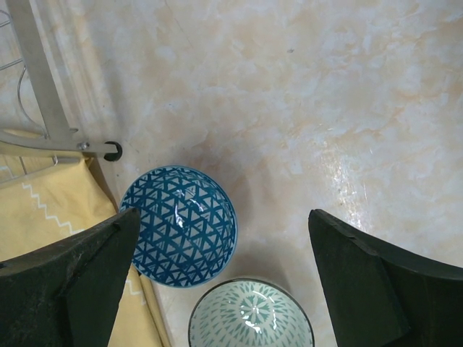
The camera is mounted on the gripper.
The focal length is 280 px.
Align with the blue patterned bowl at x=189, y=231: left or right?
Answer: Left.
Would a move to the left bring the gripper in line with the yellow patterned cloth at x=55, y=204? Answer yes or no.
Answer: Yes.
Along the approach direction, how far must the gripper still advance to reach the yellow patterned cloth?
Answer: Roughly 10.0 cm.
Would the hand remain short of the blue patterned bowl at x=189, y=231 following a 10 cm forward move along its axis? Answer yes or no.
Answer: No.
